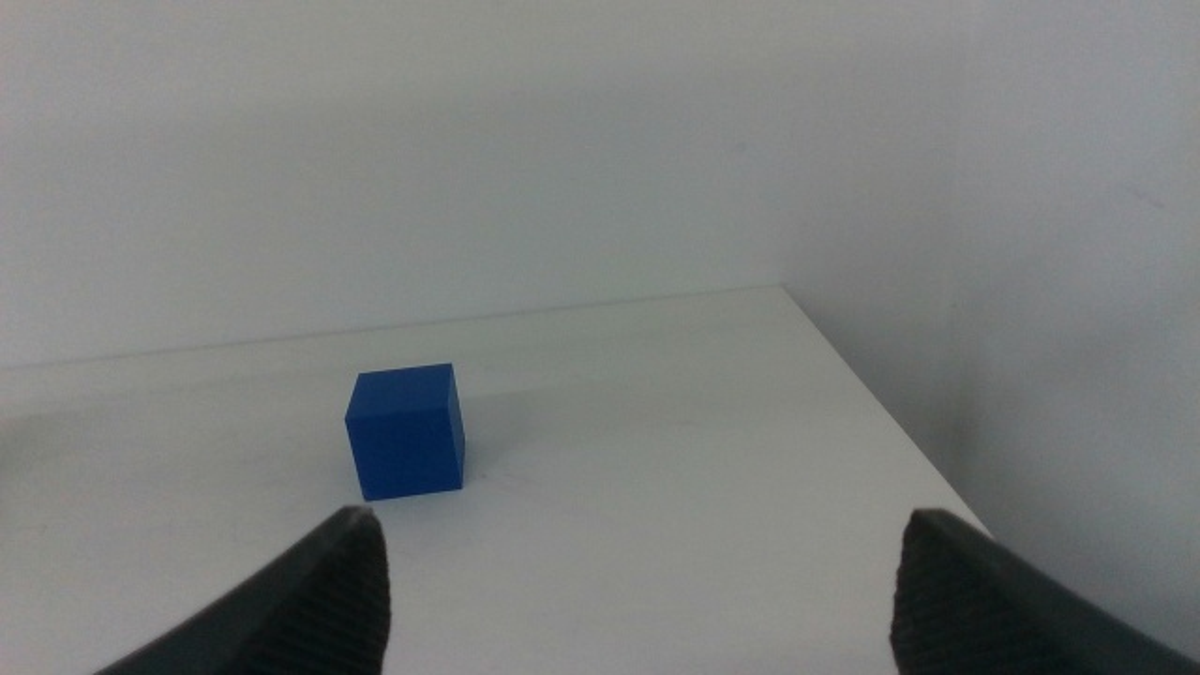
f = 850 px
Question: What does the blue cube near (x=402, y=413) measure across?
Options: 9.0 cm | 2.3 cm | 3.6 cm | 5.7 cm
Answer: 5.7 cm

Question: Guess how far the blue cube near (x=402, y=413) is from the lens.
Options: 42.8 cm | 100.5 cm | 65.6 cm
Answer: 42.8 cm

